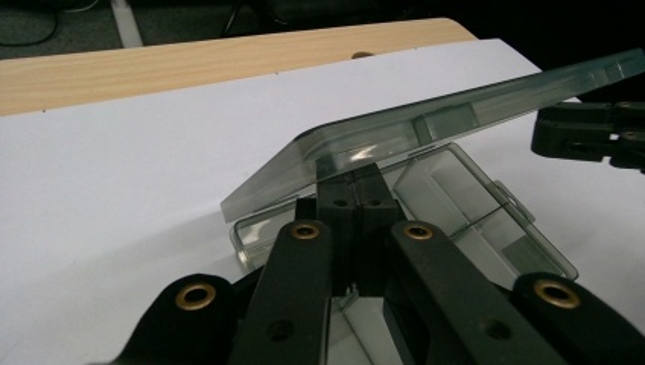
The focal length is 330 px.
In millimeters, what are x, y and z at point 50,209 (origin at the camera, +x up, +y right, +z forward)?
(-17, -174, 210)

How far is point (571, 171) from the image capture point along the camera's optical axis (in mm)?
361

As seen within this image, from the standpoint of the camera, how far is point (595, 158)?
8.17 inches

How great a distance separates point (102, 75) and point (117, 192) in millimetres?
153

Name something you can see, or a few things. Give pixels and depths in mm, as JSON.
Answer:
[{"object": "raised lid", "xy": [426, 126], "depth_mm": 89}]

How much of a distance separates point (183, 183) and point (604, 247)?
0.37 metres

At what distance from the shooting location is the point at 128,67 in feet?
1.07

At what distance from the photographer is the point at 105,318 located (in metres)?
0.18

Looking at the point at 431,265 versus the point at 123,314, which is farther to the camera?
the point at 123,314

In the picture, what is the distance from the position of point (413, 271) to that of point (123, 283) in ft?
0.63

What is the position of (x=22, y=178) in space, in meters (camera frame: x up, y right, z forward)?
(0.003, -0.199, 0.217)

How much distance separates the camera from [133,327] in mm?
182

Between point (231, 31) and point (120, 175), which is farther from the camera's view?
point (231, 31)

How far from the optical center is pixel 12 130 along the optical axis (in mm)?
235

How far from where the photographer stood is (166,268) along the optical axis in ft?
0.67

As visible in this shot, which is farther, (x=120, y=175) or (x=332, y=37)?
(x=332, y=37)

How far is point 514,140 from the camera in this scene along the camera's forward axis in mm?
369

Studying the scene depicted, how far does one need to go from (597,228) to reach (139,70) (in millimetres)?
473
